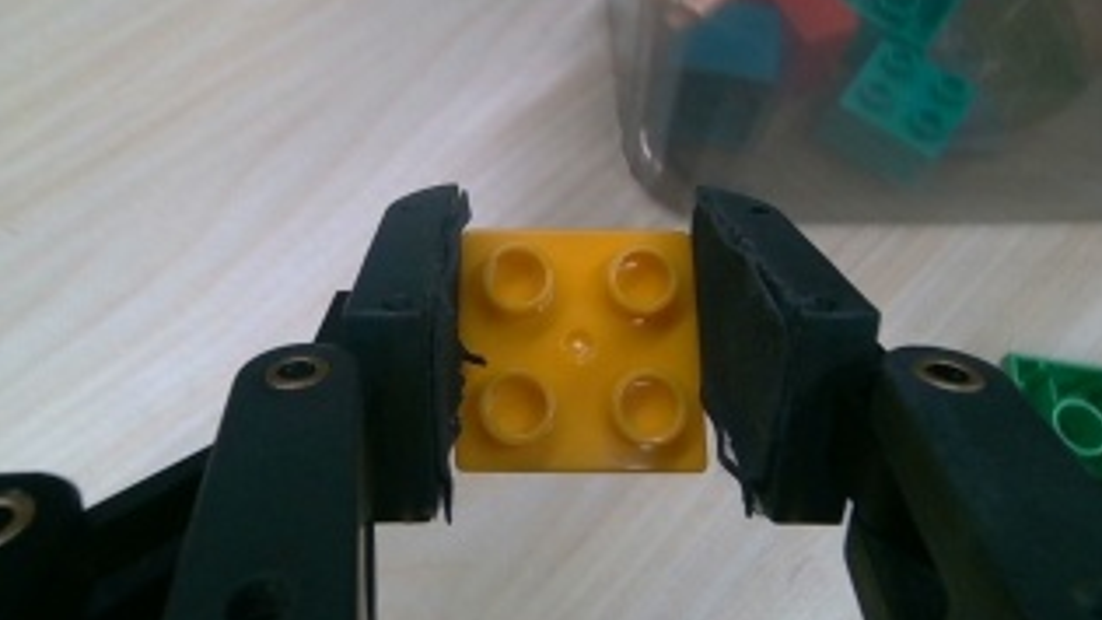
Give me the width of the yellow brick near <571, 295>, please. Answer: 2.9 centimeters
Can you tell how far the yellow brick near <571, 295> is from the camera? Answer: 10.0 centimeters
